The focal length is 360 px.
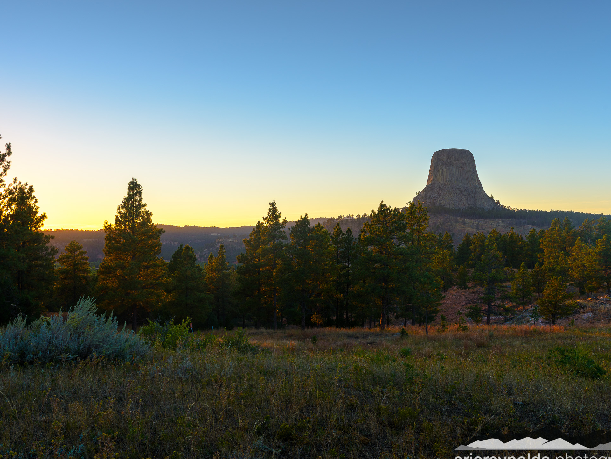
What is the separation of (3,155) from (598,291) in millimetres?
74042

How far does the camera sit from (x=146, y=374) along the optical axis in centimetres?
563

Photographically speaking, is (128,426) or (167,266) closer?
(128,426)

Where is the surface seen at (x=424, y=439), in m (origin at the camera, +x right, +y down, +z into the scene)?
(1.27, 2.26, 3.96)

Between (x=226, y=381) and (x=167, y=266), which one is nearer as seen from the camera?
(x=226, y=381)

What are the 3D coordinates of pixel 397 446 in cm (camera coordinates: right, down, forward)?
(90, 215, 363)

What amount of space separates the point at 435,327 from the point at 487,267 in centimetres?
1339

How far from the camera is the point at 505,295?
45.1 m

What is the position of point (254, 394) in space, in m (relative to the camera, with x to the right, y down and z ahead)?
(-0.70, 2.25, 4.84)

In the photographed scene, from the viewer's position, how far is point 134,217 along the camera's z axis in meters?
29.8

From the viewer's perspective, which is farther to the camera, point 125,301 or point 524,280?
point 524,280

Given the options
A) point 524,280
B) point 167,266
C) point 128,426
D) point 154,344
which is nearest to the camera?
point 128,426

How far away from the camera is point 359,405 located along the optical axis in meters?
4.69

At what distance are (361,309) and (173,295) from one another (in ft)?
62.4

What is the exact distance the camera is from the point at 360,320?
42.4 meters

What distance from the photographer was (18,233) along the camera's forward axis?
2231cm

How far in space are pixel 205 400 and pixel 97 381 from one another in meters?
1.83

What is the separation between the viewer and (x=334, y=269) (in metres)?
37.8

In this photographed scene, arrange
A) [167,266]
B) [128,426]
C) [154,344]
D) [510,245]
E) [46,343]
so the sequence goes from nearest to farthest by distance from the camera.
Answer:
[128,426] → [46,343] → [154,344] → [167,266] → [510,245]

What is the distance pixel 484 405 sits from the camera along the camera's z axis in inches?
194

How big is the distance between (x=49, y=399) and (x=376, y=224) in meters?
30.0

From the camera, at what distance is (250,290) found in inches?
1539

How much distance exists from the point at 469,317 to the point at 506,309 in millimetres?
7518
